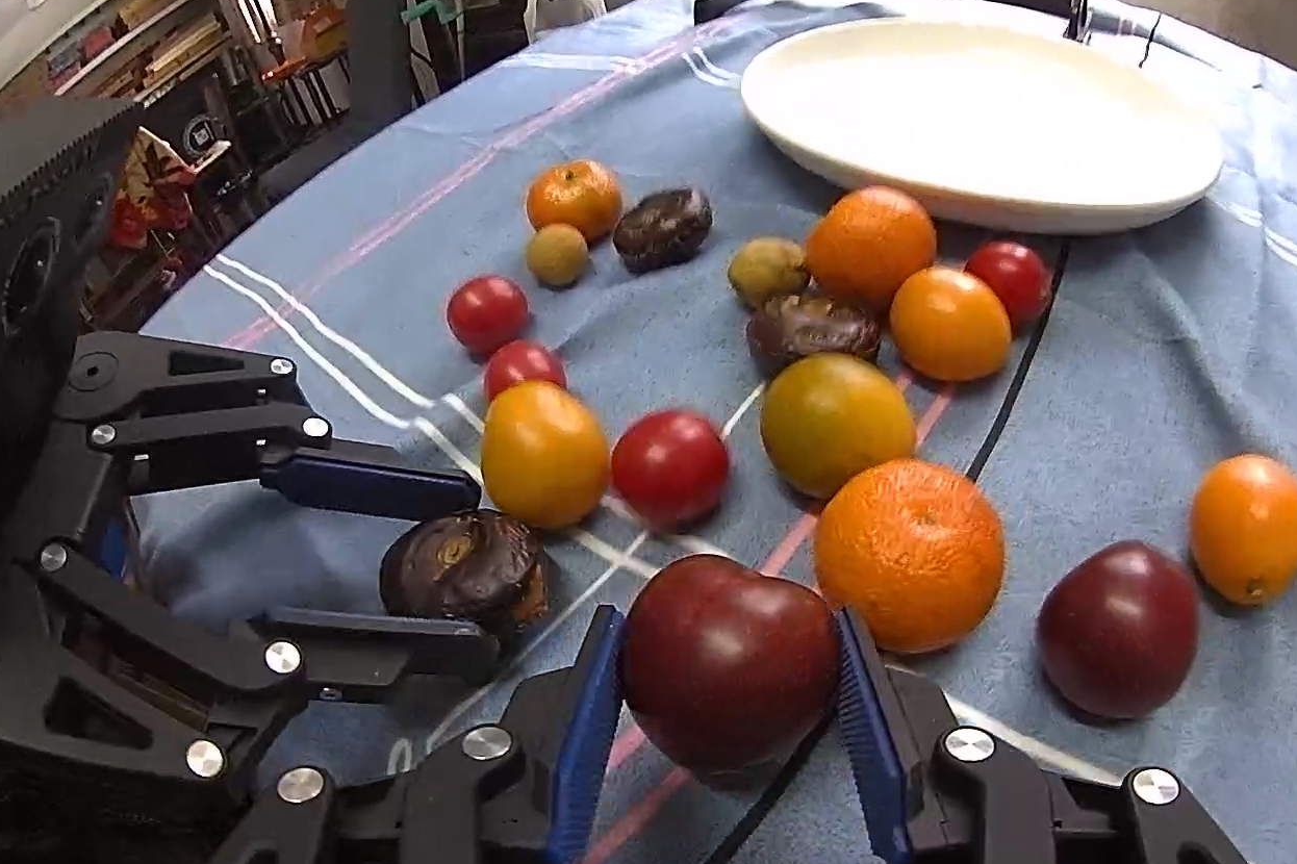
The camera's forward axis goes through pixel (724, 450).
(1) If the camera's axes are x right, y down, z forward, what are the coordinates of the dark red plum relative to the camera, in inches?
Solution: [0.0, 1.3, 4.0]
